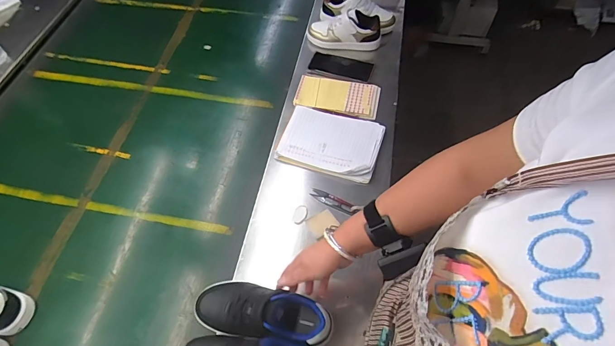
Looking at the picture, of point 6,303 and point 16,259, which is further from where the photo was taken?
point 16,259

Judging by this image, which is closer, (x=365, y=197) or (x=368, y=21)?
(x=365, y=197)

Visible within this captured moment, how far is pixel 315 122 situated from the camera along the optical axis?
802mm

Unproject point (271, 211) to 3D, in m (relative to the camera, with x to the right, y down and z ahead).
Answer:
(-0.073, 0.076, 0.712)

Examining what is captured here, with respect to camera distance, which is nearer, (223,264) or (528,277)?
(528,277)

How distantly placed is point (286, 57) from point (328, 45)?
5.20 inches

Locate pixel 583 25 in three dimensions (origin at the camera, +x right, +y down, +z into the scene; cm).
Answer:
(147.1, -78.7, 189.6)

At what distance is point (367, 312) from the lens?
72.1 cm

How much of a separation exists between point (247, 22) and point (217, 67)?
193 mm

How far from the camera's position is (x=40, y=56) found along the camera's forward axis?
1026 millimetres

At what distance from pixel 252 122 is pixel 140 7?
62.2 centimetres

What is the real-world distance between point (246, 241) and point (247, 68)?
0.538 meters

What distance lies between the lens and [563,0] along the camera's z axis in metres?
1.982

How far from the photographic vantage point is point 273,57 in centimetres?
101.1

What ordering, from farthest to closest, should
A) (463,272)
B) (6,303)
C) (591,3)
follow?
(591,3) → (6,303) → (463,272)

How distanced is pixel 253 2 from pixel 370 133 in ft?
2.075

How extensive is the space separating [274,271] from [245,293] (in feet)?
0.288

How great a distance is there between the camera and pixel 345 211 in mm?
709

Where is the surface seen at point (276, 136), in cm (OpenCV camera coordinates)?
(-7.6, -8.7, 85.9)

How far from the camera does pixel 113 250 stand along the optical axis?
714 millimetres

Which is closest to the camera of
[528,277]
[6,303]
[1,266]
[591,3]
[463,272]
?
[528,277]

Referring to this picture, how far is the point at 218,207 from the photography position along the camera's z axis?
2.478 feet

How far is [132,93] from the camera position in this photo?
94.1 centimetres
